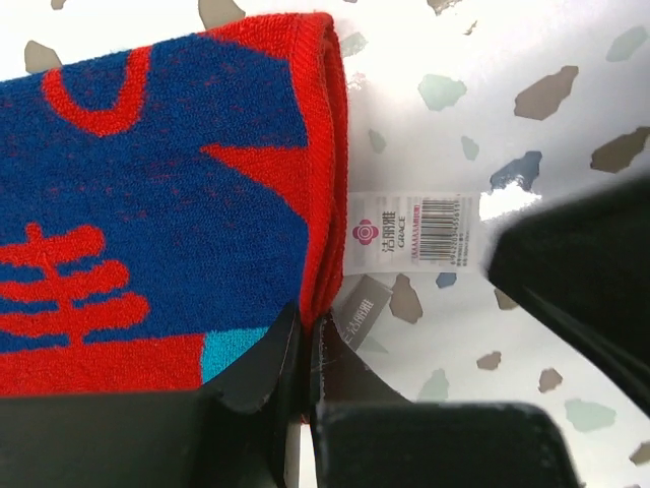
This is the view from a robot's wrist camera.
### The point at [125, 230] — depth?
Depth: 5.8 inches.

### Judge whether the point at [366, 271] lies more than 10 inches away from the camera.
nope

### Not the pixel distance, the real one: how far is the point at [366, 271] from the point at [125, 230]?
Around 3.6 inches.

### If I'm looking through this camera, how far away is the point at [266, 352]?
Close to 3.8 inches.

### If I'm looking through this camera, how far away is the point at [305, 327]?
4.7 inches from the camera.

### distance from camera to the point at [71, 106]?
The depth is 5.1 inches.

